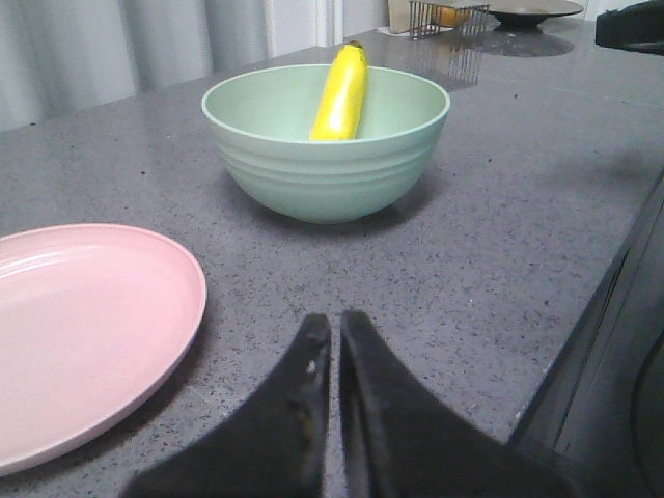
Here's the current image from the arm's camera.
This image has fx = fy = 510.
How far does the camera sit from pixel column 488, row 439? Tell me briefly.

Measured from the camera, pixel column 488, row 439 is 0.064m away.

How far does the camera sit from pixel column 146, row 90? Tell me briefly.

Measured from the camera, pixel column 146, row 90 is 0.726m away.

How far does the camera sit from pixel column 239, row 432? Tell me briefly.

Measured from the camera, pixel column 239, row 432 is 0.066m away.

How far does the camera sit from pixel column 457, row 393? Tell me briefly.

Measured from the camera, pixel column 457, row 393 is 0.277m away.

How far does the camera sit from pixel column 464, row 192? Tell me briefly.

Measured from the camera, pixel column 464, row 192 is 0.468m away.

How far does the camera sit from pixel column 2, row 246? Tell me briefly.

Measured from the camera, pixel column 2, row 246 is 0.349m away.

